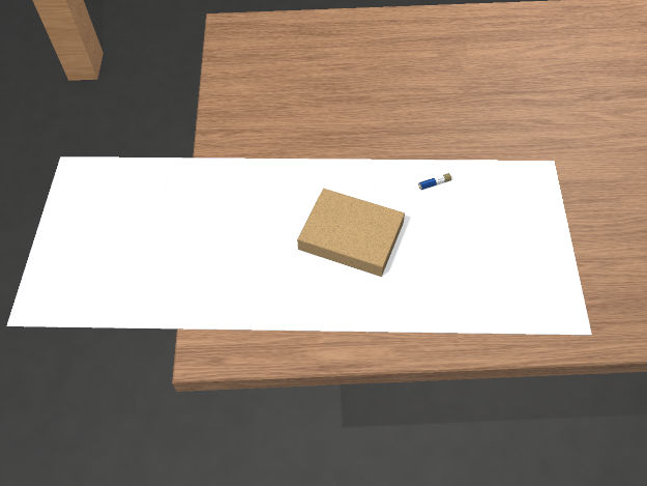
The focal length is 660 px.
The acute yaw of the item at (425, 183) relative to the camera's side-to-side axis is 21°.
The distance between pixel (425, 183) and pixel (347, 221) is 0.12 m.
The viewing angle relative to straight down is 34°.
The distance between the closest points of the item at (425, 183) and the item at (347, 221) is 0.06 m.
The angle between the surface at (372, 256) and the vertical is 89°.
